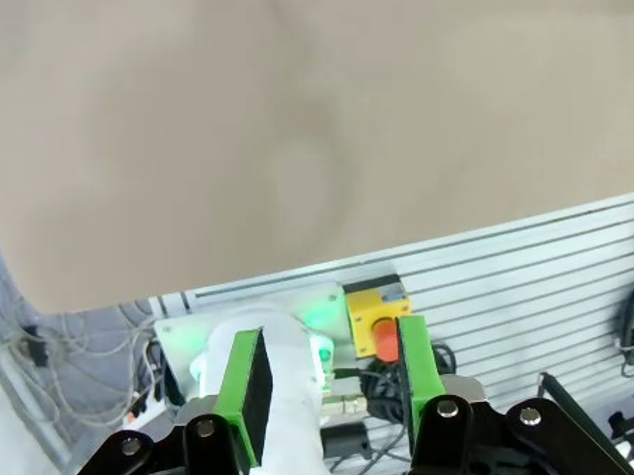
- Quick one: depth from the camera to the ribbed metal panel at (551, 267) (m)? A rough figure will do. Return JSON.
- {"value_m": 0.67}
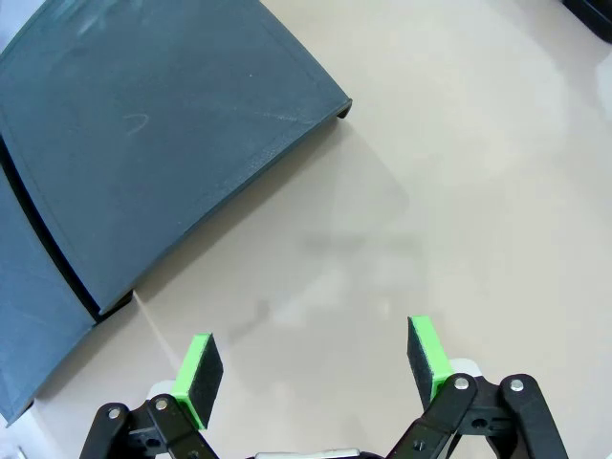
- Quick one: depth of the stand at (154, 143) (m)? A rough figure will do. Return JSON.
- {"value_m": 0.20}
